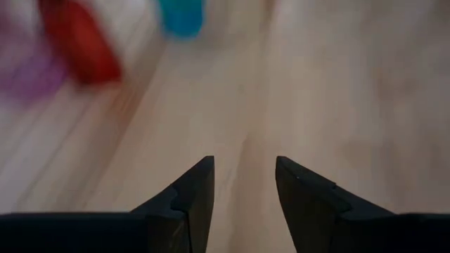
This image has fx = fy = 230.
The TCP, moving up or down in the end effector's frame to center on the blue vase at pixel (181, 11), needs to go 9.2cm up.
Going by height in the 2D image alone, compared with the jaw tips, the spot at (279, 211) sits lower.
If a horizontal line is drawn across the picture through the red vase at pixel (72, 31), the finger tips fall below it.
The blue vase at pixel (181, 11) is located 21.2cm from the end effector's fingertips.
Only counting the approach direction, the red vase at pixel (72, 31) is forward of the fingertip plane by 11.0cm.
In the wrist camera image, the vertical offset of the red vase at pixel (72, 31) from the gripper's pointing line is 6.8cm up.
